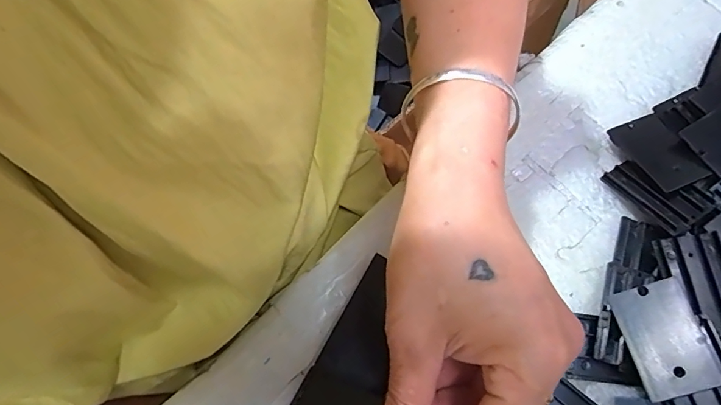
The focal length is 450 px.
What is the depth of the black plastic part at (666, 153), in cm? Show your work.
Endpoints: (608, 131), (711, 174)
Actual span ≈ 7.0 cm
Span in pixels = √((711 - 608)² + (174 - 131)²) = 112 px
Depth = focal length · actual span / span in pixels = 450 · 7.0 / 112 = 28.1 cm
